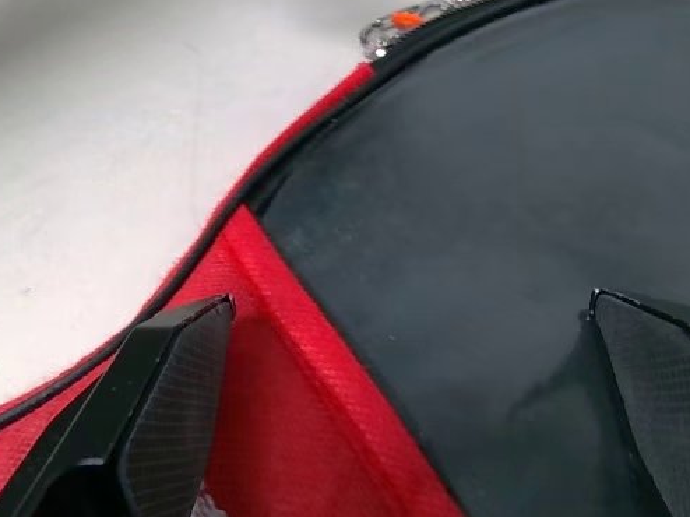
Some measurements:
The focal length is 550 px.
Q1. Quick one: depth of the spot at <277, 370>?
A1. 10.0 cm

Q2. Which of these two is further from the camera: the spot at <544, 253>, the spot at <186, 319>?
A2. the spot at <544, 253>

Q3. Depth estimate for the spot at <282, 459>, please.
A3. 9.2 cm

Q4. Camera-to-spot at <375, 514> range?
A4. 8.6 cm

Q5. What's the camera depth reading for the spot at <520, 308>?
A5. 10.6 cm

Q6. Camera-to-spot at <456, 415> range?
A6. 9.7 cm

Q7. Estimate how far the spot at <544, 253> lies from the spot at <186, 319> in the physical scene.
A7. 7.1 cm

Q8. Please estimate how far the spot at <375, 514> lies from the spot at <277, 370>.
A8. 3.0 cm

